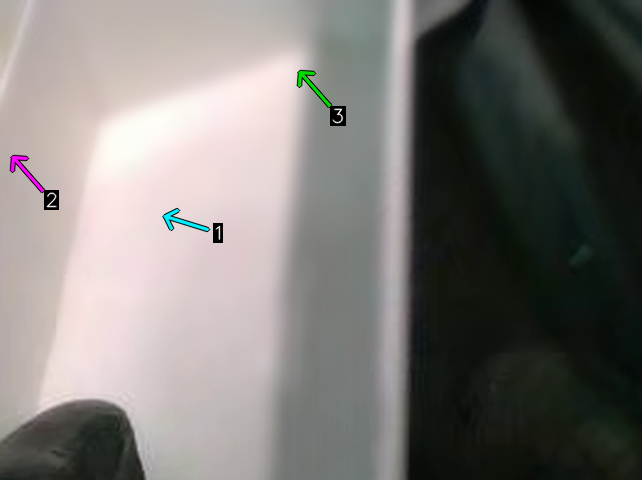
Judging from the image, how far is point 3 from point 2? about 6.5 centimetres
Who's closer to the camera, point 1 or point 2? point 2
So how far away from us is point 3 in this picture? about 19.7 centimetres
